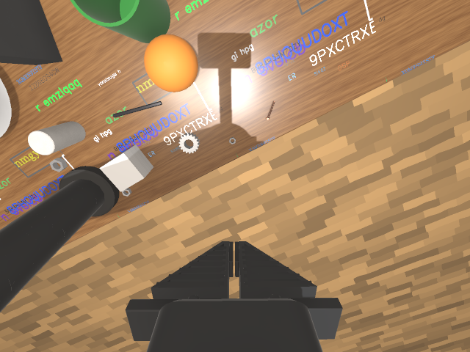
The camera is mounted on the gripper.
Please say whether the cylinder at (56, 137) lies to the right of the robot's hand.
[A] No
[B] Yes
A

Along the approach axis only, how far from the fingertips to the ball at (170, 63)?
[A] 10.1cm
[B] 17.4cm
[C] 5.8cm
B

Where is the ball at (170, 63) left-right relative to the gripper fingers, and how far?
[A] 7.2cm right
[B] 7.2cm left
B

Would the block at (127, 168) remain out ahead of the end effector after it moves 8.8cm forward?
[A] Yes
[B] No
A

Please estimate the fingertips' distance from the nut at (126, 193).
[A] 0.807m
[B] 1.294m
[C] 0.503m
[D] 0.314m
D

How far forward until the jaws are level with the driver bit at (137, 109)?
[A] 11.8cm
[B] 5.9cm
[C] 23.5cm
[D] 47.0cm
C

